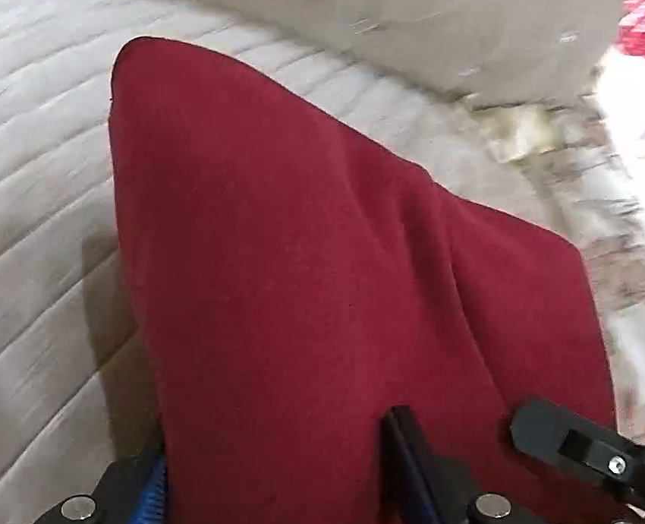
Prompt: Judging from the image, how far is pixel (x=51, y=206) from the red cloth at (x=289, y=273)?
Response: Around 143 millimetres.

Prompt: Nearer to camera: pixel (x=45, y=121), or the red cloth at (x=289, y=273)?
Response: The red cloth at (x=289, y=273).

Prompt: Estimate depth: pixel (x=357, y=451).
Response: Around 117 millimetres.

